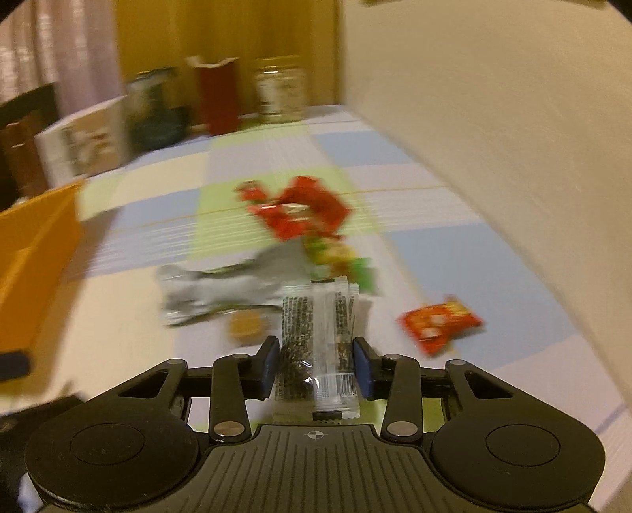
1. Compute the depth of the silver pouch at column 233, row 284 in camera coordinates.
Options: 19.5 cm | 11.6 cm
19.5 cm
2. Which is the far one, the surface at column 284, row 152 or the round brown snack at column 245, row 325?
Options: the round brown snack at column 245, row 325 | the surface at column 284, row 152
the surface at column 284, row 152
3. Please compare the lone red sweet at column 439, row 322 and the surface at column 478, row 268 and say which is nearer to the camera.
Options: the lone red sweet at column 439, row 322 | the surface at column 478, row 268
the lone red sweet at column 439, row 322
4. camera to the surface at column 237, row 193 distance pls
Options: 32.9 cm | 133.8 cm | 66.4 cm | 16.3 cm
32.9 cm
5. Find the depth of the surface at column 161, row 265.
Options: 13.2 cm | 83.2 cm | 45.0 cm | 24.3 cm
24.3 cm
6. Give me the depth of the surface at column 345, row 244.
Options: 50.3 cm | 24.6 cm
24.6 cm
